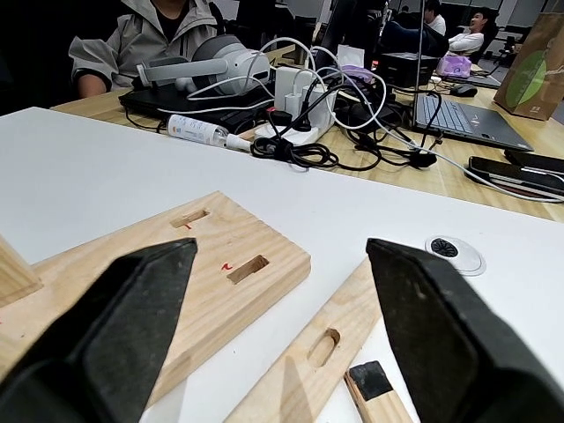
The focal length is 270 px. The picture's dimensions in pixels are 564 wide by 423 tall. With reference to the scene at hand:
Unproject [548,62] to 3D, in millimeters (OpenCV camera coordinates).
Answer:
(779, -481, 758)

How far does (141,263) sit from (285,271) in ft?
0.510

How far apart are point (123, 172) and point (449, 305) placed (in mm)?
402

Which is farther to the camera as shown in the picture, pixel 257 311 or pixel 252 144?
pixel 252 144

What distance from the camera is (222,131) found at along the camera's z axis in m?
0.448

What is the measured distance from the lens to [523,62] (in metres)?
0.855

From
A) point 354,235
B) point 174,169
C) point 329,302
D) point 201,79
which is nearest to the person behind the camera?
point 329,302

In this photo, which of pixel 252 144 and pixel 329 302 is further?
pixel 252 144

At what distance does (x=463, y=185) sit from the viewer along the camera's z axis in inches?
17.11

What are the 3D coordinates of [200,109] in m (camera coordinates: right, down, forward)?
(-0.161, -0.231, 0.530)

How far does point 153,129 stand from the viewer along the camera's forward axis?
1.620 ft

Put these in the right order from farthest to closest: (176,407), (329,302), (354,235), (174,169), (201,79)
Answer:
(201,79) → (174,169) → (354,235) → (329,302) → (176,407)

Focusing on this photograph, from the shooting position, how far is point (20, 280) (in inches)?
6.82

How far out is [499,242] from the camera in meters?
0.308

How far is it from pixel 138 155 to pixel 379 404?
42.1cm

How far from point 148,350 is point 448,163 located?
56.8cm

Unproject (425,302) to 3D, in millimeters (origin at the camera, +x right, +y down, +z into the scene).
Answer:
(34, 18, 64)

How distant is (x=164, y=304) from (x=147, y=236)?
0.568 feet

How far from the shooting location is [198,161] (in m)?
0.401

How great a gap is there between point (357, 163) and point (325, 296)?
305 millimetres

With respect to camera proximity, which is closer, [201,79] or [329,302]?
[329,302]

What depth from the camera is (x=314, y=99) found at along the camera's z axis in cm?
47.1

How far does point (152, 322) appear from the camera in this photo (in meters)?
0.069
